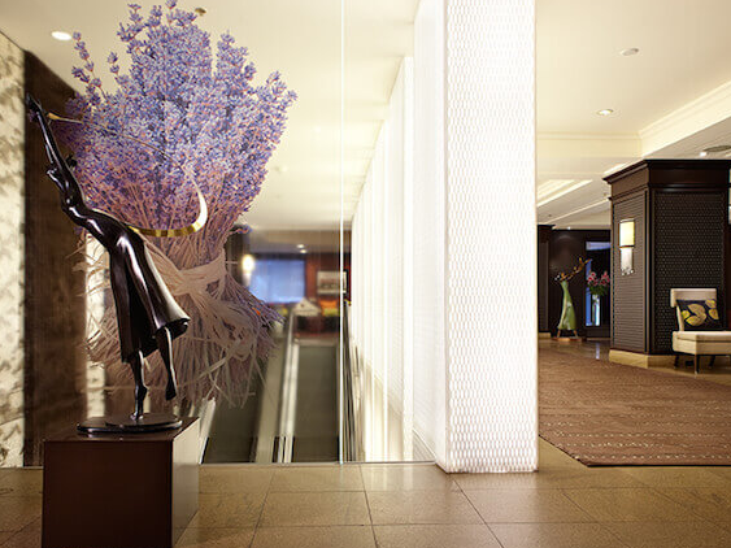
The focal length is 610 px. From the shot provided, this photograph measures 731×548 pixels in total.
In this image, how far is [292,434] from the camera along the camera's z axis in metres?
3.31

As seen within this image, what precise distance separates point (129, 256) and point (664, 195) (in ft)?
25.8

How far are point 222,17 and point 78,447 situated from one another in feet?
7.60

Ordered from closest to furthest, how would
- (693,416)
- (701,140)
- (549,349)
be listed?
(693,416) → (701,140) → (549,349)

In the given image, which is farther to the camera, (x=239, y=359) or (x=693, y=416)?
(x=693, y=416)

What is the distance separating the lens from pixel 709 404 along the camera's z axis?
5246 mm

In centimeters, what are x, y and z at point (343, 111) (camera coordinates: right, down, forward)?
(-12, -91, 343)

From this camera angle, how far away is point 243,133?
332 centimetres

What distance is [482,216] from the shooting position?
312 cm

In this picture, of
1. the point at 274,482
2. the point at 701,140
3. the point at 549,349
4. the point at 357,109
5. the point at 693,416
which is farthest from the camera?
the point at 549,349

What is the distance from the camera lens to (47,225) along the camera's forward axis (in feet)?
10.7

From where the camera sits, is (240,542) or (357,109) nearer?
(240,542)

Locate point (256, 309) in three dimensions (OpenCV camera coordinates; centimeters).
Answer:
(-59, 19, 331)

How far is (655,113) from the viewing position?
287 inches

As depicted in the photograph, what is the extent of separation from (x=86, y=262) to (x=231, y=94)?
1195 millimetres

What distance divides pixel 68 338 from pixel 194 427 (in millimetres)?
1276

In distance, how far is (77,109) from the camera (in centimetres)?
326

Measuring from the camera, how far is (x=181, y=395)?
128 inches

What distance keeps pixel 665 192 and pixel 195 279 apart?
7.16 metres

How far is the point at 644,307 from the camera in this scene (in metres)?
8.44

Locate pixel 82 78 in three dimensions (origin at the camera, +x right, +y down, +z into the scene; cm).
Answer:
(-150, -104, 325)

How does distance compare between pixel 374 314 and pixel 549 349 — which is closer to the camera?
pixel 374 314

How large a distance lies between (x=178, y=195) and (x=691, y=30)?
4.39 meters
